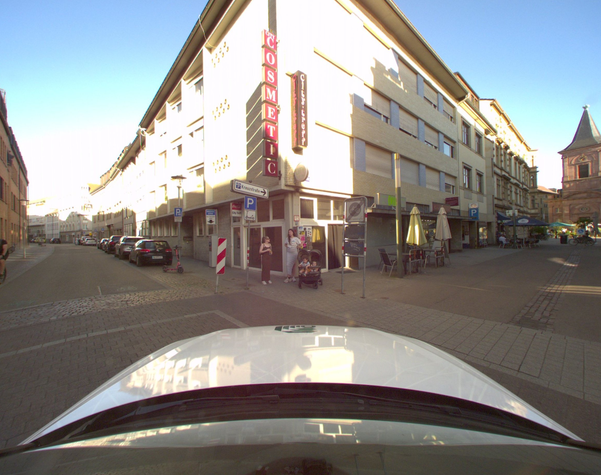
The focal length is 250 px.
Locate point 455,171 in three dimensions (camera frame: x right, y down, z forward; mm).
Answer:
(11848, -5016, 19612)

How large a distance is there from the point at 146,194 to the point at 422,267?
80.0 feet

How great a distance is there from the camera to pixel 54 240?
7242 centimetres

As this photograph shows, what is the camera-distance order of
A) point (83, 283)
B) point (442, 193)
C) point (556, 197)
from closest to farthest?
point (83, 283) < point (442, 193) < point (556, 197)

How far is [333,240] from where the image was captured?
1102cm

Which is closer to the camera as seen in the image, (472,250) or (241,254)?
(241,254)

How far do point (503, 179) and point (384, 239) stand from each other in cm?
2801

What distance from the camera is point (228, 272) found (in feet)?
35.6

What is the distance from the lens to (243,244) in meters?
11.4

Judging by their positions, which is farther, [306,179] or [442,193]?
[442,193]

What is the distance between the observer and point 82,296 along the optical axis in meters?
6.35

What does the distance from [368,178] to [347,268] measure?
421 centimetres

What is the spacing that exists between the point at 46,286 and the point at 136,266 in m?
5.35

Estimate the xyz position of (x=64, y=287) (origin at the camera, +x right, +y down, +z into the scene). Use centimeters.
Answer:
(-726, 151, 748)

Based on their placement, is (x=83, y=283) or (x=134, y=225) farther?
(x=134, y=225)

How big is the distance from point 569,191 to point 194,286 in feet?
301

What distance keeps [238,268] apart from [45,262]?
1397 cm

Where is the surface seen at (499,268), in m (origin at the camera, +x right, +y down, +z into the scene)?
(8.56, 1.32, 11.24)

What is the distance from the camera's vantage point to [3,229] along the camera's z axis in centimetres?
2295

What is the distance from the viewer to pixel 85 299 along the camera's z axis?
6053 millimetres

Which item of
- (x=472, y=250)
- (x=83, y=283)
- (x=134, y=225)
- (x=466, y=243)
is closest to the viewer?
(x=83, y=283)

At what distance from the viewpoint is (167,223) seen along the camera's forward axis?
2143 centimetres

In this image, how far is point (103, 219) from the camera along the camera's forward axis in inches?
2016
